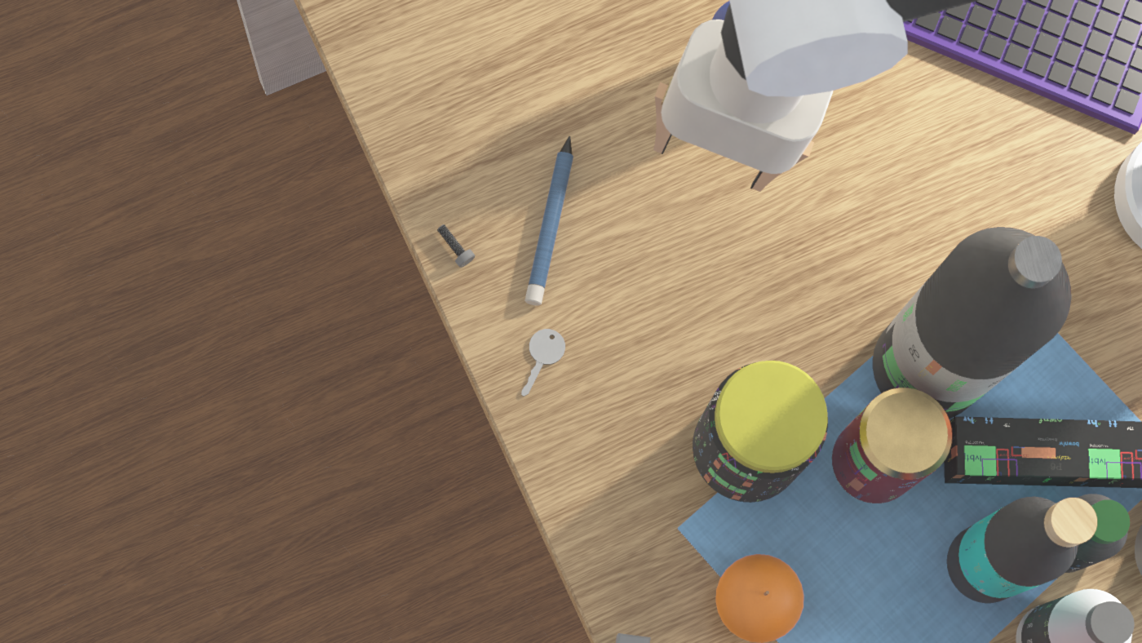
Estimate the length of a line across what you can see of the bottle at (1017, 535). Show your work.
True size: about 5.8 cm
Edge pixels: (1003, 507), (1041, 583)
Size in pixels = sqrt((1041 - 1003)^2 + (583 - 507)^2) = 85 px
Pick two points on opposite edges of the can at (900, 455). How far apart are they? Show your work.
True size: about 6.4 cm
Edge pixels: (859, 414), (923, 478)
Size in pixels = sqrt((923 - 859)^2 + (478 - 414)^2) = 91 px
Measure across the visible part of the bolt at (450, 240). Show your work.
True size: about 3.7 cm
Edge pixels: (440, 226), (468, 263)
Size in pixels = sqrt((468 - 440)^2 + (263 - 226)^2) = 46 px
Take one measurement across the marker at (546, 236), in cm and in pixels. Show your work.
True size: about 14.0 cm
Edge pixels: (532, 305), (569, 136)
Size in pixels = sqrt((569 - 532)^2 + (305 - 136)^2) = 173 px
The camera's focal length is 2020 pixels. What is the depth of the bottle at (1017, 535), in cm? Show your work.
Distance = focal length * true size / size in pixels = 2020 * 5.8 / 85 = 137.8 cm
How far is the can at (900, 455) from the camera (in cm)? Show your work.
Distance = focal length * true size / size in pixels = 2020 * 6.4 / 91 = 142.1 cm
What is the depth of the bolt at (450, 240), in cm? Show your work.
Distance = focal length * true size / size in pixels = 2020 * 3.7 / 46 = 162.5 cm
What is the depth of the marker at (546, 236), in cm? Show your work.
Distance = focal length * true size / size in pixels = 2020 * 14.0 / 173 = 163.5 cm
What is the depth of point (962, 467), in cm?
150.6
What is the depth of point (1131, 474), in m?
1.511
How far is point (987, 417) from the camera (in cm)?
151.7
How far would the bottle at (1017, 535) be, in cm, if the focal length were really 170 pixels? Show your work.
Distance = focal length * true size / size in pixels = 170 * 5.8 / 85 = 11.6 cm
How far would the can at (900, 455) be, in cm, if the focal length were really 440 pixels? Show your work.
Distance = focal length * true size / size in pixels = 440 * 6.4 / 91 = 30.9 cm
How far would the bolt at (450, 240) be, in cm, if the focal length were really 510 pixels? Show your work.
Distance = focal length * true size / size in pixels = 510 * 3.7 / 46 = 41.0 cm
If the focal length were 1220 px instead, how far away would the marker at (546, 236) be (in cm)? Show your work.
Distance = focal length * true size / size in pixels = 1220 * 14.0 / 173 = 98.7 cm
